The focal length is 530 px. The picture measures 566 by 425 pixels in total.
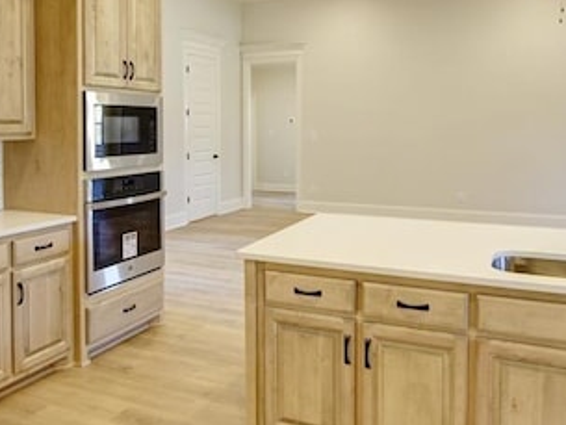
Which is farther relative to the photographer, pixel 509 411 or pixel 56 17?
pixel 56 17

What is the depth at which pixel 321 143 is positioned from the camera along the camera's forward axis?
26.1 feet

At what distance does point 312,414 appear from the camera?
2262 millimetres

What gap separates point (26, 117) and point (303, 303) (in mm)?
2022

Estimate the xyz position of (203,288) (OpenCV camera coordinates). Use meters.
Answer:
(-0.69, 0.63, 4.74)

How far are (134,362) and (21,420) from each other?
74cm

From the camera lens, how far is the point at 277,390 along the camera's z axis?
231cm

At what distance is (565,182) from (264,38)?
4684 millimetres

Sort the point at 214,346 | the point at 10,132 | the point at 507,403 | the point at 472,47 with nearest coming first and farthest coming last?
the point at 507,403 < the point at 10,132 < the point at 214,346 < the point at 472,47

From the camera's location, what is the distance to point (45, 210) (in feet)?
10.5

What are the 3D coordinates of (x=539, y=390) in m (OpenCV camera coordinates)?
(0.87, 0.59, 1.90)

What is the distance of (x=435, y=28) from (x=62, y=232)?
579cm

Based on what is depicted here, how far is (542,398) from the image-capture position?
1.90 meters

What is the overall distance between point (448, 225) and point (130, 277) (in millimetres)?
2074

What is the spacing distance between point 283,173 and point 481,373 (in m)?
9.00

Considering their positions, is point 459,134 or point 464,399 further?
point 459,134

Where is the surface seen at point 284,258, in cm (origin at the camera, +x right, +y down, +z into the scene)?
(1, 17, 213)

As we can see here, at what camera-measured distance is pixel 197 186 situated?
7.52 meters

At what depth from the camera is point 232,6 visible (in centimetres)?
785

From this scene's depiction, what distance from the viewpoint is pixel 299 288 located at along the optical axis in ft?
7.16

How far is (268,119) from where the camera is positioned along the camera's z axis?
1081 cm

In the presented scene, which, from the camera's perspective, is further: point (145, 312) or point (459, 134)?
point (459, 134)

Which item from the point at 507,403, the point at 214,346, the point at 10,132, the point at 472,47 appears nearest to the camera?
the point at 507,403
